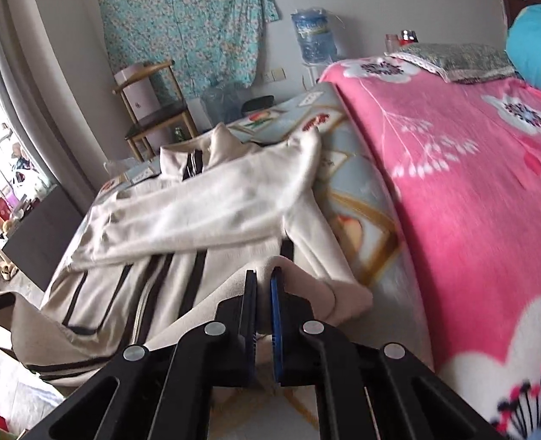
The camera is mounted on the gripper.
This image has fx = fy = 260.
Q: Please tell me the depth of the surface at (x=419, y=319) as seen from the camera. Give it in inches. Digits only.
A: 7.5
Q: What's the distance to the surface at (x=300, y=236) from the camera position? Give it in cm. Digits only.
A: 27.6
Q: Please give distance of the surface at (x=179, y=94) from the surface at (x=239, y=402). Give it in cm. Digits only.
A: 178.6
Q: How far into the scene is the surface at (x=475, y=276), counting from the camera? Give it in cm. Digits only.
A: 17.9
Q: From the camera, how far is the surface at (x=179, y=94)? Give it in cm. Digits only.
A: 154.7
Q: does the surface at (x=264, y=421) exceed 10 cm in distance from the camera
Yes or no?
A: yes
